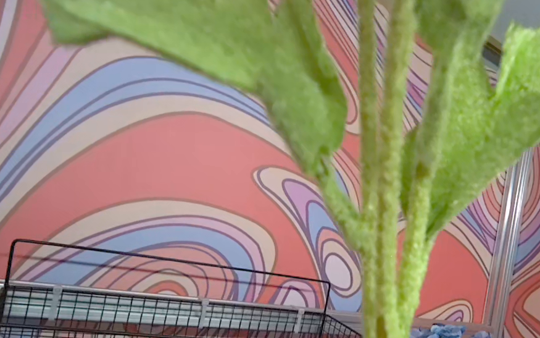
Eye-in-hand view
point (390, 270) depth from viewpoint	7.4 cm
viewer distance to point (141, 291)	56.3 cm
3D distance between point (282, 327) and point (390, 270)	53.1 cm
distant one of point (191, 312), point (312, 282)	point (312, 282)
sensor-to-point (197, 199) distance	60.0 cm
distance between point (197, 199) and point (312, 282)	20.8 cm
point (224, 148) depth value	62.0 cm
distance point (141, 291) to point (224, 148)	20.6 cm
